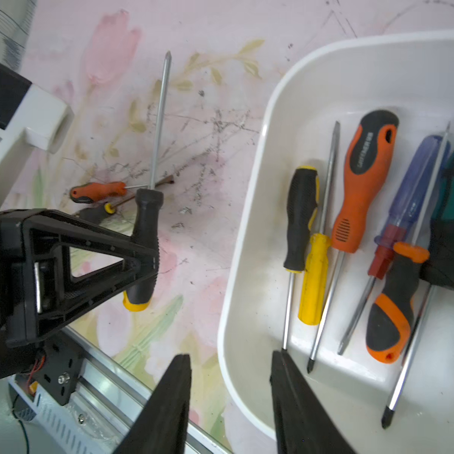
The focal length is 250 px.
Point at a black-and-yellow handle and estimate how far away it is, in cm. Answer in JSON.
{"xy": [303, 196], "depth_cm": 21.0}
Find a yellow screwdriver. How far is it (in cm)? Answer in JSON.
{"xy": [316, 267], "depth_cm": 20.7}
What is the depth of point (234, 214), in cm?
26.4
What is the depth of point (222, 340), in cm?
18.3
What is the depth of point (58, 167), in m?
0.403
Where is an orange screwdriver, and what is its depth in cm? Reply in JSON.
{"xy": [369, 156], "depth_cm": 18.6}
